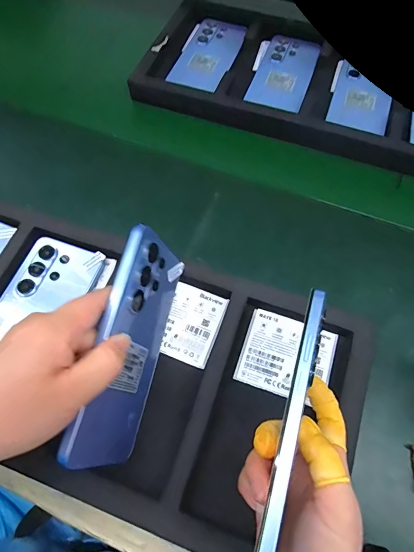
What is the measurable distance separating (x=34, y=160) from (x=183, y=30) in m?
0.31

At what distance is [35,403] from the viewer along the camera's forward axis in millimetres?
191

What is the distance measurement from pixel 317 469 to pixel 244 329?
0.14 meters

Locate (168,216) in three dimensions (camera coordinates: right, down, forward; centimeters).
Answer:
(-4.5, -7.0, 40.6)

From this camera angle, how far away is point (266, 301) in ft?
1.09

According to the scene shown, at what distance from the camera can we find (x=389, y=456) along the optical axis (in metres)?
0.31

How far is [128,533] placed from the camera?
0.28 m

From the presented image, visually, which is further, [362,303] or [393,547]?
[362,303]

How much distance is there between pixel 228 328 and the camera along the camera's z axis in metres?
0.32

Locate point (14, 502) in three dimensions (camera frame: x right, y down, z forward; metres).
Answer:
(-0.238, 0.281, 0.428)

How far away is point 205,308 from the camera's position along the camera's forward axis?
34.1cm

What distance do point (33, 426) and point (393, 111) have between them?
21.37 inches

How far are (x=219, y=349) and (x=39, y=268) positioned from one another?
0.654ft

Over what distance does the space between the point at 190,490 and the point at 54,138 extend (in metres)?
0.46

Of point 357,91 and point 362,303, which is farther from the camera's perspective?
point 357,91

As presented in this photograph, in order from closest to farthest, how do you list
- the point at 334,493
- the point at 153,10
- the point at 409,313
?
the point at 334,493
the point at 409,313
the point at 153,10

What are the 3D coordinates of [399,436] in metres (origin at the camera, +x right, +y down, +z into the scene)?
(0.173, 0.144, 0.309)

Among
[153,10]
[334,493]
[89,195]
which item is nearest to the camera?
[334,493]

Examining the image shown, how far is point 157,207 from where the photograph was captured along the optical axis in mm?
411

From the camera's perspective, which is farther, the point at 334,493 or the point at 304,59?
the point at 304,59

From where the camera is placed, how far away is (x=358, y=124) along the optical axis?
1.492 ft

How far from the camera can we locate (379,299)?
1.184ft

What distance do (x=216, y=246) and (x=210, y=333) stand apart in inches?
4.02
